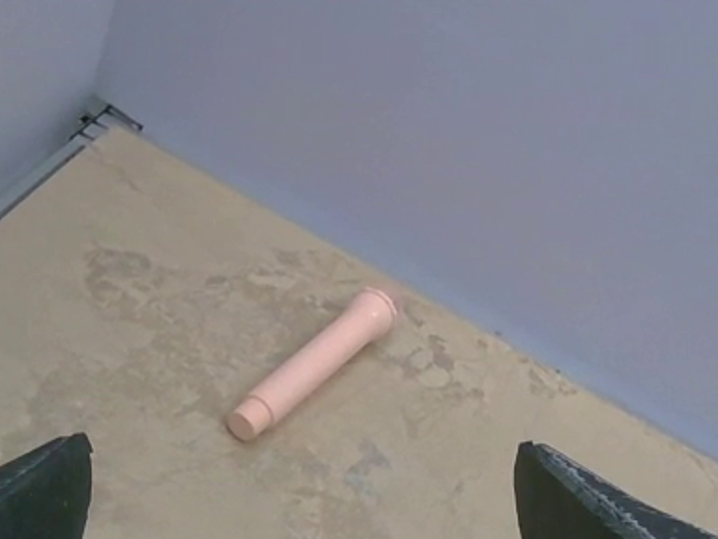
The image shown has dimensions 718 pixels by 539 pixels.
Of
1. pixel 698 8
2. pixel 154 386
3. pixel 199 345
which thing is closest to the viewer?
pixel 154 386

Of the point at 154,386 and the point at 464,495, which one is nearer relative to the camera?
the point at 154,386

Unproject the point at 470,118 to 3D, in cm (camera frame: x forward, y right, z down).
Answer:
(71.7, 10.6, -14.3)

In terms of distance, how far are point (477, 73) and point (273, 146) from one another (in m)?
0.218

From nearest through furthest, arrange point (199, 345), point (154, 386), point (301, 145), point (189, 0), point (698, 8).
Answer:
1. point (154, 386)
2. point (199, 345)
3. point (698, 8)
4. point (189, 0)
5. point (301, 145)

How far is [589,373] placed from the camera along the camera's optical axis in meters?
0.831

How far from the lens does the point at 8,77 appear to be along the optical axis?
573mm

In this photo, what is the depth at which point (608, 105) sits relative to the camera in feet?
2.253

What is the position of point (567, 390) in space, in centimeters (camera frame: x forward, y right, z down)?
(79.2, 22.8, 13.2)

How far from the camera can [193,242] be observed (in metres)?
0.669

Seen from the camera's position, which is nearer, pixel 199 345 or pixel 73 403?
pixel 73 403

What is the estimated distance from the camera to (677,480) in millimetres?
769

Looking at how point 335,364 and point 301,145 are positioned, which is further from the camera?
point 301,145

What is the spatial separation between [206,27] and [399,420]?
1.363ft

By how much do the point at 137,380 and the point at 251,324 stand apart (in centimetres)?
12.8

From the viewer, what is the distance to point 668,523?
99 millimetres

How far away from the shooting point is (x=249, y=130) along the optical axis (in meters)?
0.766

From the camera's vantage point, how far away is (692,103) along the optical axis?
672mm

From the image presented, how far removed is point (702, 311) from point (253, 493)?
0.530 meters

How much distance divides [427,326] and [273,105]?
271 mm

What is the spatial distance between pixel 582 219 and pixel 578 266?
5.5 cm

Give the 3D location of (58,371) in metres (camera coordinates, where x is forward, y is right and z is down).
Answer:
(0.496, -0.209, 0.071)

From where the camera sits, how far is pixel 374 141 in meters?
0.747
